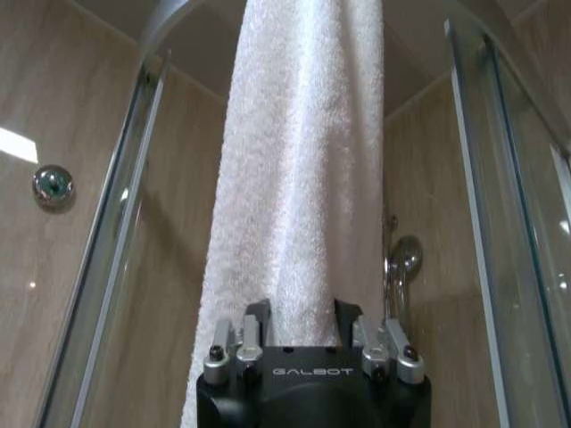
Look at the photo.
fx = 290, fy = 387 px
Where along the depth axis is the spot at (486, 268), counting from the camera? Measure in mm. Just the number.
372

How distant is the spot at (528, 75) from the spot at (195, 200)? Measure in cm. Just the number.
91

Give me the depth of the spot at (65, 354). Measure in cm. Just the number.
41

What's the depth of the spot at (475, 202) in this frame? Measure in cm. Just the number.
40

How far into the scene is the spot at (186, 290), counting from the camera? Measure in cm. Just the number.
91

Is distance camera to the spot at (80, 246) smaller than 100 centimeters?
Yes

